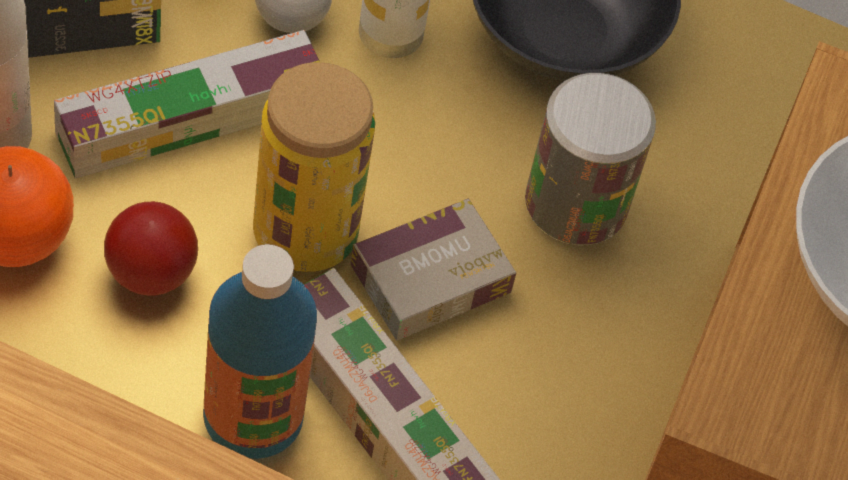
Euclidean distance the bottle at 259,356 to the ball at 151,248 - 0.16 m
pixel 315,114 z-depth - 1.50 m
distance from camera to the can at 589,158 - 1.56 m
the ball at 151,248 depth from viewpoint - 1.54 m
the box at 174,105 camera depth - 1.63 m
